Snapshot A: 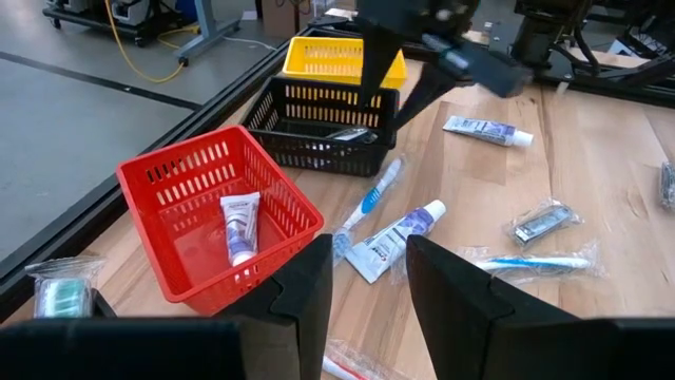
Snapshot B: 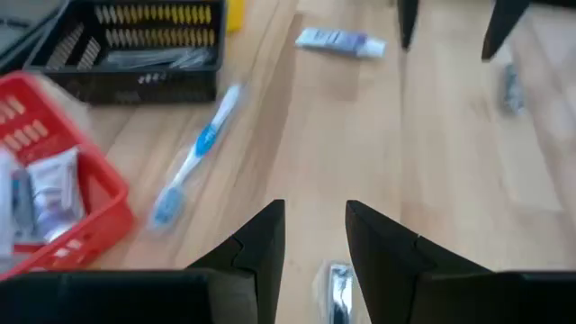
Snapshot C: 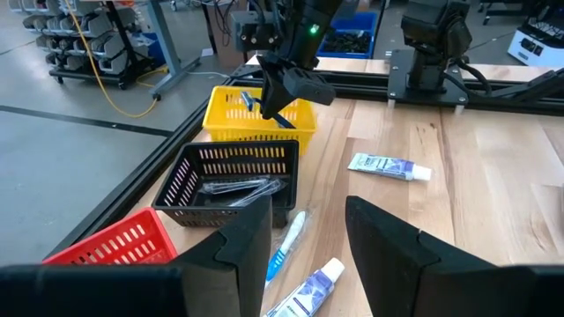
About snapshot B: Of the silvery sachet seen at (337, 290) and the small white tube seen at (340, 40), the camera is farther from the small white tube.
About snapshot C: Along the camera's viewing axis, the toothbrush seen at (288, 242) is 30.5 cm out.
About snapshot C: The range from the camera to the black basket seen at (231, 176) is 39.8 cm.
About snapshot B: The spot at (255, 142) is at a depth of 26.5 cm.
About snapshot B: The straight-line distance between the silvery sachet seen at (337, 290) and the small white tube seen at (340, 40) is 26.5 cm.
